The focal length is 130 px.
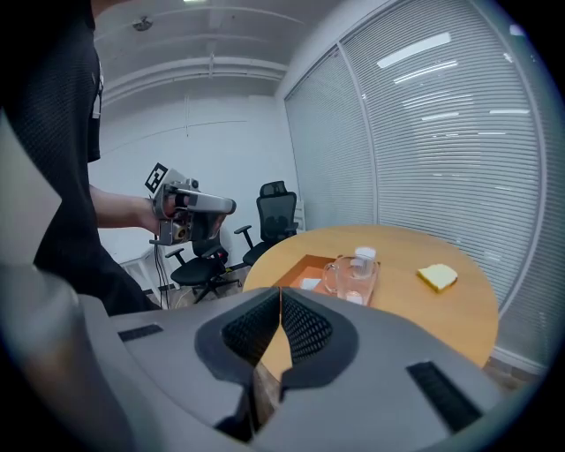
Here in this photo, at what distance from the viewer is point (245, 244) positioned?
1.964 m

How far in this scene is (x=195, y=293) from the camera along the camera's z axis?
145.2 centimetres

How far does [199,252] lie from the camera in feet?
4.766

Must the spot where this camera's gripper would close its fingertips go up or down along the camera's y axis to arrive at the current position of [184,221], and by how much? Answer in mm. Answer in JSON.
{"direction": "up", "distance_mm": 58}

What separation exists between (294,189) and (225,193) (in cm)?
97.4

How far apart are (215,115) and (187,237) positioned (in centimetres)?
212.5

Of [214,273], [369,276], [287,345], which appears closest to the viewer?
[287,345]

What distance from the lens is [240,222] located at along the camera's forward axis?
73.89 inches

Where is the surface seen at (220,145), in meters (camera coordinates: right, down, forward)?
(-0.871, -1.076, 1.579)

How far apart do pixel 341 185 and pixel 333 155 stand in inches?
12.22

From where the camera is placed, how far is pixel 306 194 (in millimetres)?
1757

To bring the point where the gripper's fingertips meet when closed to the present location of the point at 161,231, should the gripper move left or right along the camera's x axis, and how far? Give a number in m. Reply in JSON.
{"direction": "left", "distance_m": 0.222}

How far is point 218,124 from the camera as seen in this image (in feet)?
4.943

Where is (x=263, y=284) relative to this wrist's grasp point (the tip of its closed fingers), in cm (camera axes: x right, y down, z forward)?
(-6.7, 17.0, 35.3)

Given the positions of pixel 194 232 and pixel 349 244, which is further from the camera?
pixel 349 244

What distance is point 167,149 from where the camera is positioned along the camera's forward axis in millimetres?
1295

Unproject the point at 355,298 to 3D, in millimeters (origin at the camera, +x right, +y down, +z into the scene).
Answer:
(154, 162, 245)

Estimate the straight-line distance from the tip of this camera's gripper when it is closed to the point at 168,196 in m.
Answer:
0.236

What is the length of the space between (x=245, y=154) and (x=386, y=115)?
168.3 cm

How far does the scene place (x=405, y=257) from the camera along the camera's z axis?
0.430m

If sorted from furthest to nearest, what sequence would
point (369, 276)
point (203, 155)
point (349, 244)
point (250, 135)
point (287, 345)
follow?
1. point (250, 135)
2. point (203, 155)
3. point (349, 244)
4. point (369, 276)
5. point (287, 345)

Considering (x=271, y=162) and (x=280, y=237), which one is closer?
(x=280, y=237)

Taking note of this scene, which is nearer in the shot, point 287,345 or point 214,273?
point 287,345

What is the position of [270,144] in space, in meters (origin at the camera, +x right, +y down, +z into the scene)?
(-0.199, -1.198, 1.840)

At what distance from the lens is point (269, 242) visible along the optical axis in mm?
1646

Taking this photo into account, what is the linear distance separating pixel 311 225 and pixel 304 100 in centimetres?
162.6

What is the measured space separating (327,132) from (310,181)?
60.7 centimetres
